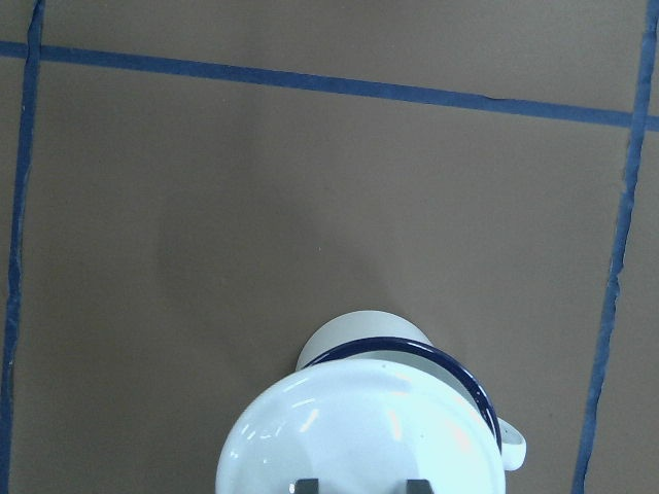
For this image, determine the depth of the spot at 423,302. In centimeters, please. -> 32.3 centimeters
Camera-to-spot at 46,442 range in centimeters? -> 33.2 centimeters
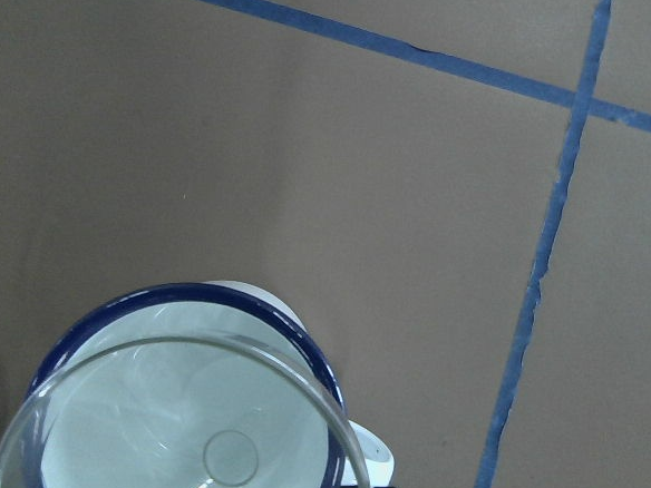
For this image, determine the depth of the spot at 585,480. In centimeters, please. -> 29.4 centimeters
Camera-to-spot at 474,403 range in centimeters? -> 28.9 centimeters
